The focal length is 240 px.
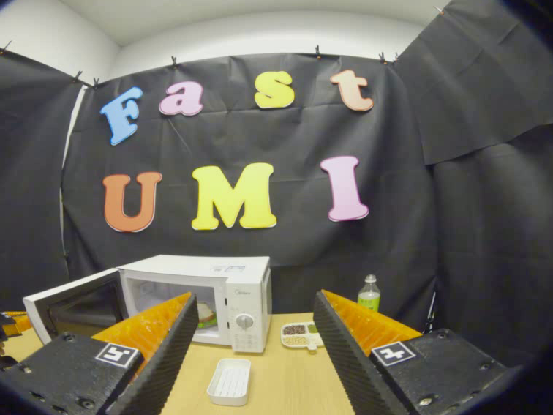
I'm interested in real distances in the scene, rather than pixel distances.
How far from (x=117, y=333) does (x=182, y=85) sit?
1262mm

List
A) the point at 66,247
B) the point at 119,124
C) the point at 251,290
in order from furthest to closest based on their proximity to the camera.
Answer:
the point at 119,124 > the point at 66,247 > the point at 251,290

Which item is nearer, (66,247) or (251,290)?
(251,290)

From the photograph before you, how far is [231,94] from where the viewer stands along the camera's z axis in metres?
1.01

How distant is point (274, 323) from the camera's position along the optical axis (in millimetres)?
703

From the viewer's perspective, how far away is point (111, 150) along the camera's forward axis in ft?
2.86

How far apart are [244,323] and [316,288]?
490 mm

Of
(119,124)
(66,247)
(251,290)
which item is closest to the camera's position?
(251,290)

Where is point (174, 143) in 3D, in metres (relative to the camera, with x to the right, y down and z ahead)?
(-0.465, -0.339, 0.966)

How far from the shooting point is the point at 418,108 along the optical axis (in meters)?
0.88

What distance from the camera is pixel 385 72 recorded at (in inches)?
37.99

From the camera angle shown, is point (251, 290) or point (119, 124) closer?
point (251, 290)

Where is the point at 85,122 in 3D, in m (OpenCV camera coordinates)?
(-0.976, -0.506, 0.826)

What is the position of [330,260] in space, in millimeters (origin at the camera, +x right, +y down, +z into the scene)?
(226, 245, 914)

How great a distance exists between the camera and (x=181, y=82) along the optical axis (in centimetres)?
98.5

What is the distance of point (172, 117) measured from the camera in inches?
38.13

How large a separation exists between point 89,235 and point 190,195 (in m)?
0.54

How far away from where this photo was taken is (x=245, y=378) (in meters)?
0.34

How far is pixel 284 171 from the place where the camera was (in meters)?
0.97

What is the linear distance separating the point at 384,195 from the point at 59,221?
4.894 feet

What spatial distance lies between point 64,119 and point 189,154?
0.78 meters

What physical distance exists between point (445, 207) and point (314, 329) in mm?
731
